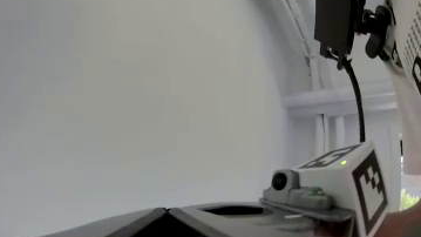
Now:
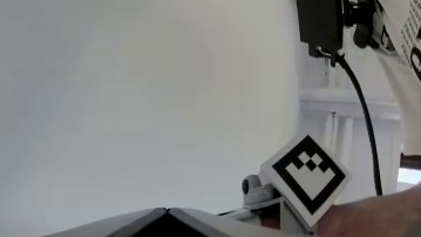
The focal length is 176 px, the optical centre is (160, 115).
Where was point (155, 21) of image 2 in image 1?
[90, 89]
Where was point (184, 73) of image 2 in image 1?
[126, 126]
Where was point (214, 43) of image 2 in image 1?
[157, 89]
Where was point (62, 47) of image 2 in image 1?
[16, 131]
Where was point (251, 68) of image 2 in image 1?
[209, 98]
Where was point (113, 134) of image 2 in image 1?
[66, 188]
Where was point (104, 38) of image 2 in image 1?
[47, 116]
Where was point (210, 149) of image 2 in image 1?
[168, 185]
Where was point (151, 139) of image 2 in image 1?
[101, 187]
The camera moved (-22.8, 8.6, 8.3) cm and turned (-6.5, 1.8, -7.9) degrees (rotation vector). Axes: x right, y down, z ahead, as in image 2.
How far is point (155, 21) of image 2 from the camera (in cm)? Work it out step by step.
In image 1: (90, 89)
Lens distortion: too large to triangulate
Depth ~ 48.3 cm
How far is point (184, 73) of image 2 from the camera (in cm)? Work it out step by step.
In image 1: (126, 126)
Lens distortion: small
With the camera's turn undone = (126, 126) rotated by (6.5, -1.8, 7.9) degrees = (120, 101)
Shift in x = 120 - 184 = -64 px
Pixels from centre = 120 - 160 = -40 px
Depth = (focal length * move right - pixels from centre * move ahead) / shift = (176 * (-22.8) - (-40) * 8.3) / (-64) = (-4012.8 - (-332)) / (-64) = -3680.8 / (-64) = 57.5 cm
